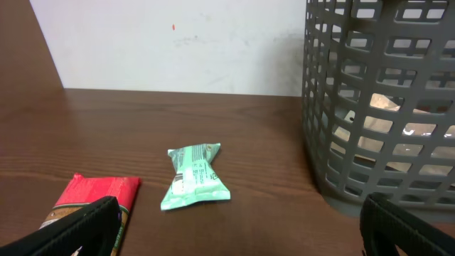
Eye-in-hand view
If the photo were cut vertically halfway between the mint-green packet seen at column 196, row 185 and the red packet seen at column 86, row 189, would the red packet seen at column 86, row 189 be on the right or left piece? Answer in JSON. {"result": "left"}
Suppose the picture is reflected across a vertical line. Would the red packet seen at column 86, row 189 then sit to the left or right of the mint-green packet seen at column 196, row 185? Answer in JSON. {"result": "right"}
